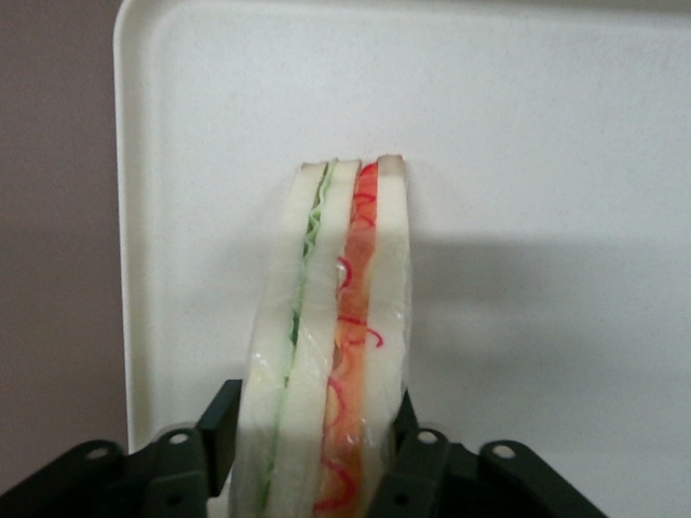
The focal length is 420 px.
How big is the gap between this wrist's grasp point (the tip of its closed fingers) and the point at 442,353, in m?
0.072

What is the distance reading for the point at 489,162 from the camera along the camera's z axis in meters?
0.188

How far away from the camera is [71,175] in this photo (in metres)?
0.200

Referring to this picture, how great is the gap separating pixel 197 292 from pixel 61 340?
8.1 centimetres

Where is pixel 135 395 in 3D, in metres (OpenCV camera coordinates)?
(-0.110, 0.068, 0.216)

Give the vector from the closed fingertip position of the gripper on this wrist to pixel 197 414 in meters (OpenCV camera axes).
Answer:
(-0.068, 0.027, 0.056)

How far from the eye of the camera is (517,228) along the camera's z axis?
0.634 ft

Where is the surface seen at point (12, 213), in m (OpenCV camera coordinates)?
(-0.166, -0.025, 0.206)

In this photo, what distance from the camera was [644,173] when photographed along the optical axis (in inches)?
7.34

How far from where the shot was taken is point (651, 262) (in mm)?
194

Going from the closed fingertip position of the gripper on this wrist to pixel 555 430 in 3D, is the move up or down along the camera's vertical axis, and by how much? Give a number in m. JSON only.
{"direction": "down", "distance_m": 0.032}

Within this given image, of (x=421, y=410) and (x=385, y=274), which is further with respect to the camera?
(x=421, y=410)

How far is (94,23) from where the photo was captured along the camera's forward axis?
18.6cm

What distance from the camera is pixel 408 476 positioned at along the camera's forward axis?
9.3 centimetres

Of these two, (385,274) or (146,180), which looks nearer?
(385,274)

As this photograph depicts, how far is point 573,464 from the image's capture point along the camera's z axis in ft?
0.708

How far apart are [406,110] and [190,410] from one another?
185mm

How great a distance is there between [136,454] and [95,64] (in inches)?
6.81

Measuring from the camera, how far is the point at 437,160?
0.189 metres

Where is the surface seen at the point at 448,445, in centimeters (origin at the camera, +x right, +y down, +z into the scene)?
(2.7, 4.8, 11.1)

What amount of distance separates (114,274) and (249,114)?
10.5 centimetres

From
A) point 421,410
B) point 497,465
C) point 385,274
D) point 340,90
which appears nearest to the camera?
point 497,465

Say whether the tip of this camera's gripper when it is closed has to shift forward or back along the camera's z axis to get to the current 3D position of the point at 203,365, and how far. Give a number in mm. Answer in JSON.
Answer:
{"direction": "forward", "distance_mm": 50}

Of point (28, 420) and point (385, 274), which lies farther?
point (28, 420)

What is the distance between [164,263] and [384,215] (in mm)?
116

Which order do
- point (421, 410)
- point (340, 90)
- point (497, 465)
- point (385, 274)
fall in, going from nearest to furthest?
point (497, 465), point (385, 274), point (340, 90), point (421, 410)

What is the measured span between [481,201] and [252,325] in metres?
0.125
